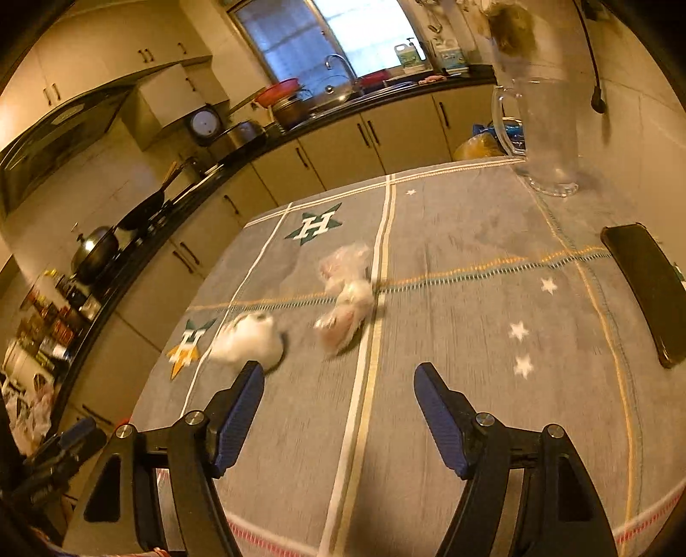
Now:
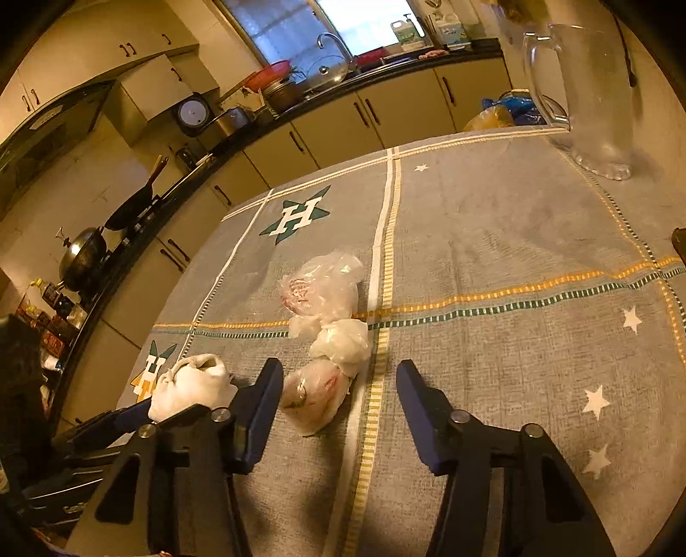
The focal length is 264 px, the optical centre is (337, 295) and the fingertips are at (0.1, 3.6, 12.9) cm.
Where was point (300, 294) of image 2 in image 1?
[334, 266]
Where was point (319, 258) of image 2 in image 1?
[342, 248]
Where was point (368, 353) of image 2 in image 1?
[371, 306]
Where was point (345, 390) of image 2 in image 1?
[358, 324]
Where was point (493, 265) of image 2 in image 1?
[452, 255]
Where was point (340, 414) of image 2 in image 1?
[354, 340]
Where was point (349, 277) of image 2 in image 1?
[364, 257]
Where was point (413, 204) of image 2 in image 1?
[403, 218]
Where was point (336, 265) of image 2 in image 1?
[355, 250]
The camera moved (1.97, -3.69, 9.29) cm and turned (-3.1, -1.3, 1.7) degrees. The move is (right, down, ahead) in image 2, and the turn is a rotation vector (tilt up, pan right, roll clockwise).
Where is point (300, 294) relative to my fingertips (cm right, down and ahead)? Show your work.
Match in image 1: (334, 266)
Lens distortion: small
Without the rotation = (334, 266) rotated by (3.1, 1.3, -1.7) degrees = (339, 251)
Shift in y = 251 − 294 = -43 px
Pixels from centre = 251 − 295 = -44 px
Depth = (focal length × move down − pixels from centre × move ahead) / shift = (264 × (-3.69) − (-44) × 9.29) / (-43) = (-974.16 − (-408.76)) / (-43) = -565.4 / (-43) = 13.1 cm
Right of the camera = (x − centre x) × depth / focal length = (300 − 337) × 13.1 / 264 = -1.8 cm
Down from the camera = (y − centre y) × depth / focal length = (294 − 295) × 13.1 / 264 = 0.0 cm
Offset = (right, down, depth) − fingertips = (-1.8, 0.0, 13.1) − (0.1, 3.6, 12.9) = (-1.9, -3.6, 0.2) cm
Would closing now pinch that exact spot? no
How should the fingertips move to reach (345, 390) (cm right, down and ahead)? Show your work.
Match in image 1: (358, 324)
Lens distortion: small
Without the rotation = (358, 324) rotated by (3.1, 1.3, -1.7) degrees = (365, 309)
Shift in y = 309 − 390 = -81 px
Pixels from centre = 309 − 295 = 14 px
Depth = (focal length × move down − pixels from centre × move ahead) / shift = (264 × (-3.69) − 14 × 9.29) / (-81) = (-974.16 − 130.06) / (-81) = -1104.22 / (-81) = 13.6 cm
Right of the camera ≈ 0.4 cm
Down from the camera ≈ 5.2 cm
Offset = (right, down, depth) − fingertips = (0.4, 5.2, 13.6) − (0.1, 3.6, 12.9) = (0.3, 1.6, 0.7) cm
Would closing now pinch that exact spot? maybe
